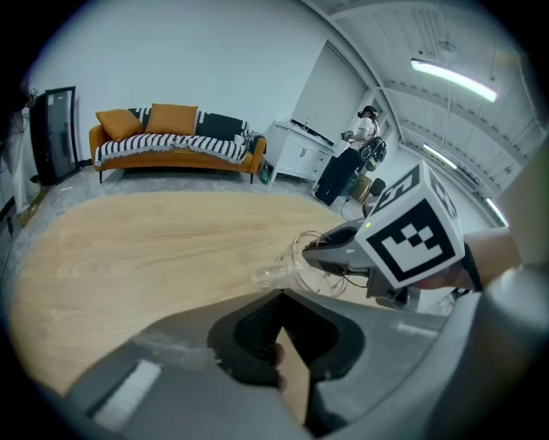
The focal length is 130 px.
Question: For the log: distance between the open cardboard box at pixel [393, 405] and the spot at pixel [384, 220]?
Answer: No open cardboard box in view, so I can't say.

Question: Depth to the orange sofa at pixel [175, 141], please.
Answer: About 81.6 centimeters.

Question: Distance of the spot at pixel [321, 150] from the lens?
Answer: I'd say 176.7 centimeters.

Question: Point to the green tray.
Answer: This image doesn't seem to have a green tray in it.

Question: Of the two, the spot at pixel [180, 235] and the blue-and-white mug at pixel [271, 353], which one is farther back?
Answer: I can't see the blue-and-white mug here.

